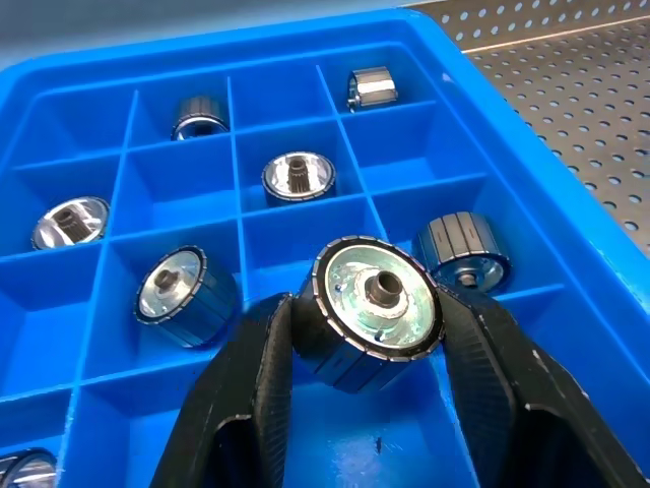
The distance between the camera and the surface at <577, 307> comes out to one hundred twenty-two millimetres.
When the surface at <456, 402> and the surface at <383, 119> are compared by camera distance, the farther is the surface at <383, 119>.
The estimated depth of the surface at <276, 254> from the camera is one hundred seventy-three millimetres.
Of the surface at <286, 345> and the surface at <418, 43>, the shallower in depth is the surface at <286, 345>.
As the crow flies, the surface at <577, 307> to the surface at <383, 119> is one hundred twenty-two millimetres.
A string stretched from the surface at <276, 254> to the surface at <418, 43> would measure one hundred thirty-six millimetres.
From the viewpoint of this photo, the surface at <79, 137> is two hundred twenty-one millimetres away.
